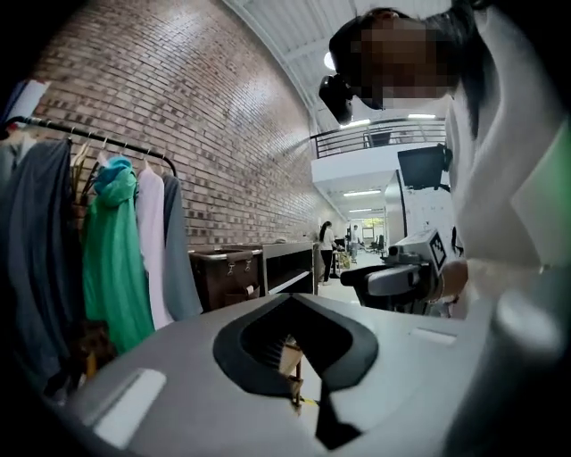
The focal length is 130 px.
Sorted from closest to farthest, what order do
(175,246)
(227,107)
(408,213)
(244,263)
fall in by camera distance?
(175,246) → (244,263) → (227,107) → (408,213)

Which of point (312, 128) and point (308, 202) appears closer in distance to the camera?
point (308, 202)

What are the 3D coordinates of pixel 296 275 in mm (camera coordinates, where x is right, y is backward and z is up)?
(84, -1188, -440)

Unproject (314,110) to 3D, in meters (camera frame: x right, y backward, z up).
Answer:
(0.907, -3.631, 3.935)

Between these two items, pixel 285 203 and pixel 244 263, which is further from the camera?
pixel 285 203

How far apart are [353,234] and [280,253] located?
16.811 ft

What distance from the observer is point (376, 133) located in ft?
8.206

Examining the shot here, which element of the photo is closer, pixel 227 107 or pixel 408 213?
pixel 227 107

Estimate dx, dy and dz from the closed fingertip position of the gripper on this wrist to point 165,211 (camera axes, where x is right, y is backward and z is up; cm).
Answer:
(-42.1, -25.3, 10.6)

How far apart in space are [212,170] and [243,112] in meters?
0.894

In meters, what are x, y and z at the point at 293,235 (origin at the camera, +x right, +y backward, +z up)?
(0.106, -2.160, -0.127)

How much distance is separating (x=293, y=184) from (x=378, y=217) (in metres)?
4.534

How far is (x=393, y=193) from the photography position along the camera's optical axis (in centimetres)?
142.8

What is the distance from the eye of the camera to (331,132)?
3084 mm

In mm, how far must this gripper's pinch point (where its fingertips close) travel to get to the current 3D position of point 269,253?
709

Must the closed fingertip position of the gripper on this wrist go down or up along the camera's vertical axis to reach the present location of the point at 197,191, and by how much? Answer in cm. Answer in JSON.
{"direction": "up", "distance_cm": 31.2}

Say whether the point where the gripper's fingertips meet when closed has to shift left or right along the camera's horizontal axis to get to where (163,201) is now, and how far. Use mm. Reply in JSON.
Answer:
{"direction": "left", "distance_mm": 428}

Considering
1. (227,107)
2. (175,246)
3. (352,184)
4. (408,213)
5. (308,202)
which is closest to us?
(175,246)

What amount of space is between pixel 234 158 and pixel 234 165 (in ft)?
0.240

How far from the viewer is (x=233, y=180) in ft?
3.741

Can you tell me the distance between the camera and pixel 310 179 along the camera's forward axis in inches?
121.22

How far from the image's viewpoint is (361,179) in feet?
9.684

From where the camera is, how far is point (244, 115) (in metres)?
1.230

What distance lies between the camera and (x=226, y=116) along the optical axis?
1.023 meters

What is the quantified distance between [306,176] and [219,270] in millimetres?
2726

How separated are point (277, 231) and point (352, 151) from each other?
2625mm

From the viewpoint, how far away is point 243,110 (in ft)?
3.960
